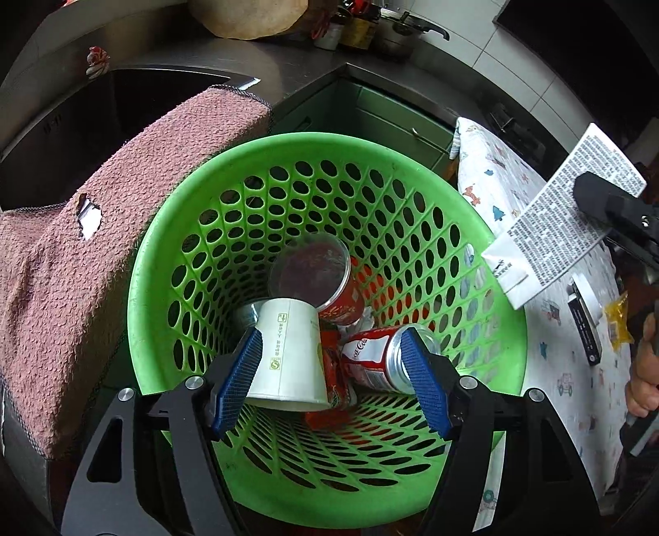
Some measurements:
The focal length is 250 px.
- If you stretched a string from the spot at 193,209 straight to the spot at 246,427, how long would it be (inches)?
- Around 5.7 in, point to point.
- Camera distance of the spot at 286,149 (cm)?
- The camera is 18.0 cm from the spot at 286,149.
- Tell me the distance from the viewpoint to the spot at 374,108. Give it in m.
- That's 0.530 m.
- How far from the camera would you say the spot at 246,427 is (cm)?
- The spot at 246,427 sits about 14.0 cm away.
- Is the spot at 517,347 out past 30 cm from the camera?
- no
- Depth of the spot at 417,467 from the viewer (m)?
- It's 0.111 m away.
